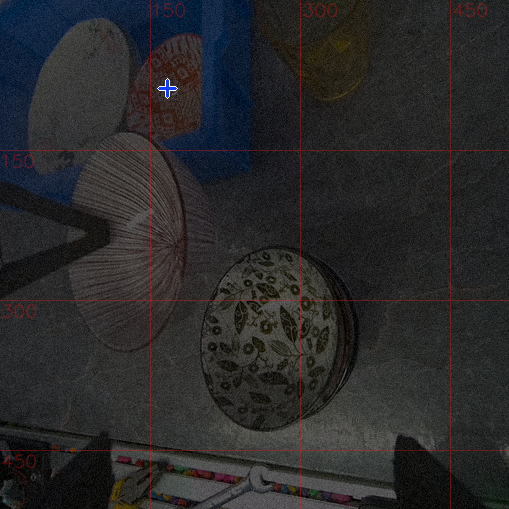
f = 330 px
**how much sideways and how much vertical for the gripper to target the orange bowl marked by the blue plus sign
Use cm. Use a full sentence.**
To point right at the orange bowl marked by the blue plus sign, I need to shift 8.5 centimetres left and 9.0 centimetres up.

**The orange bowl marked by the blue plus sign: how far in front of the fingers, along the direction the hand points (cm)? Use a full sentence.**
The gripper's remaining advance to be level with the orange bowl marked by the blue plus sign is 32.8 centimetres.

